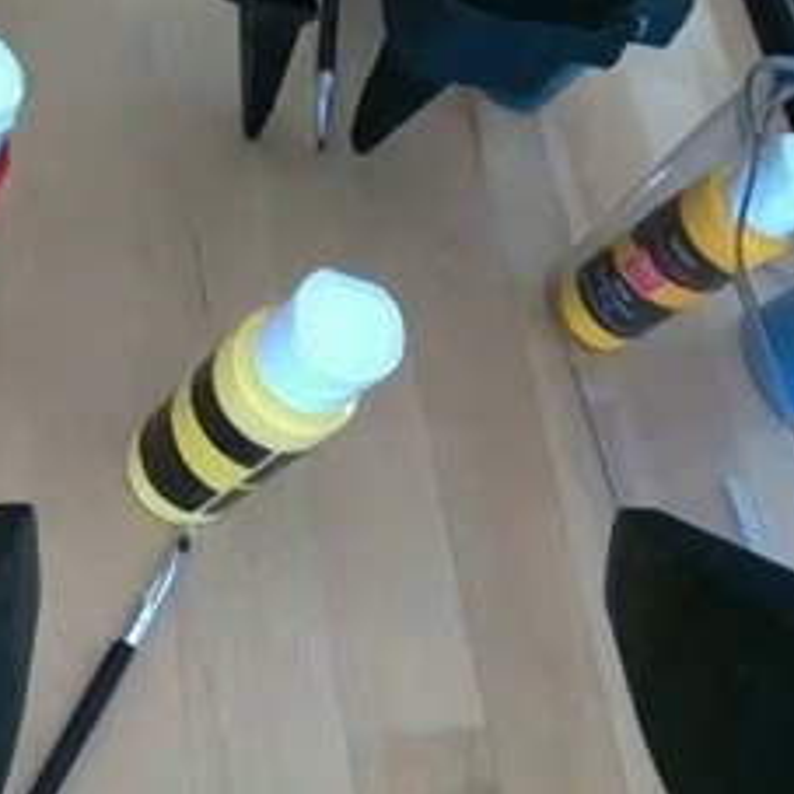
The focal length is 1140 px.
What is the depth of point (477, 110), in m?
0.443
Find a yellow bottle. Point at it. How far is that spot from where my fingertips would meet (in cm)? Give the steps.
Where the fingertips would meet: at (340, 555), depth ~ 10.9 cm
Yellow bottle: at (694, 260), depth ~ 36.2 cm
Forward = object depth - fingertip depth = 36.2 - 10.9 = 25.3 cm
Right of the fingertips ~ 13.8 cm
Down from the fingertips ~ -5.1 cm
Total distance = sqrt(forward**2 + right**2 + down**2) = sqrt(25.3**2 + 13.8**2 + (-5.1)**2) = 29.3 cm
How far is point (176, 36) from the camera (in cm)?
39.3
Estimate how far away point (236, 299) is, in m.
0.358
